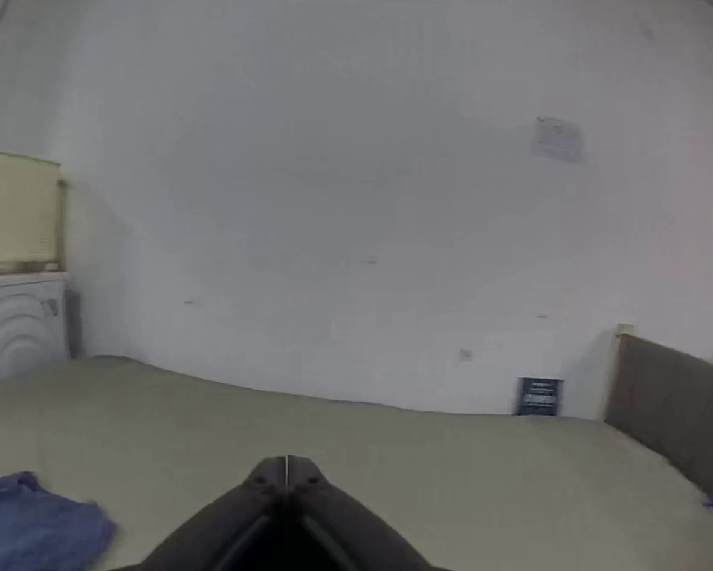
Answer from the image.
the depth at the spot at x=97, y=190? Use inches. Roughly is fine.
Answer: 46 inches
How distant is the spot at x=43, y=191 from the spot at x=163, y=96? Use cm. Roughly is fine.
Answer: 66 centimetres
